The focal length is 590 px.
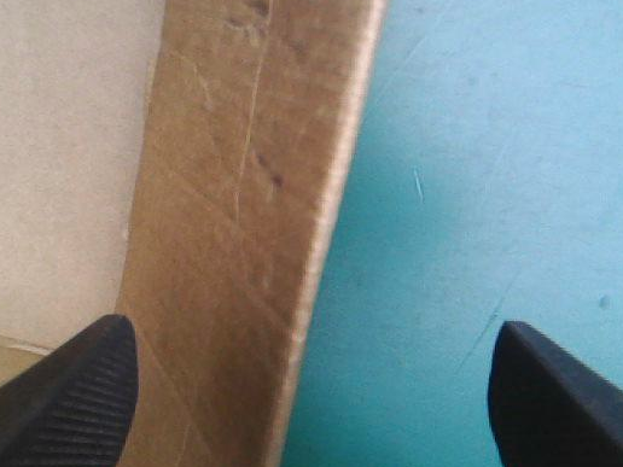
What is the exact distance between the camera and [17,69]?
19.9 cm

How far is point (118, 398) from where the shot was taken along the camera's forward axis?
0.369 ft

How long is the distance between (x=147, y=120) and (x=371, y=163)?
0.251 feet

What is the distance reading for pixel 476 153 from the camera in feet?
0.674

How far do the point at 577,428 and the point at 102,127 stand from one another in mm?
171

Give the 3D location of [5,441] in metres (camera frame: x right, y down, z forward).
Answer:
(-0.038, 0.026, 0.075)

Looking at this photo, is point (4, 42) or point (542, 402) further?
point (4, 42)

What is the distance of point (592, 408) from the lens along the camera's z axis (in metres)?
0.088

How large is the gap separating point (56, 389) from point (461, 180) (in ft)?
0.505

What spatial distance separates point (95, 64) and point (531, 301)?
0.172 m

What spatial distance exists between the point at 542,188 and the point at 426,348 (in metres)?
0.070

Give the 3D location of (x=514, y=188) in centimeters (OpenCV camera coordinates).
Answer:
(7.1, -1.6, 20.8)

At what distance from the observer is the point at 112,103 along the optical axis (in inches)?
7.92

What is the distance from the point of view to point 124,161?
8.10 inches

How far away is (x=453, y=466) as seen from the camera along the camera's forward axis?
230 mm

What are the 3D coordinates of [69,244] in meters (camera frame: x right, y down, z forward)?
(-0.086, 0.004, 0.213)

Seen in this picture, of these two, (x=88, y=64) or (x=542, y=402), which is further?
(x=88, y=64)

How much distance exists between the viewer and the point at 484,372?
22.2cm

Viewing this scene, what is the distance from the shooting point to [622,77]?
7.78 inches

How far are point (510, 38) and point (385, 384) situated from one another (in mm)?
130
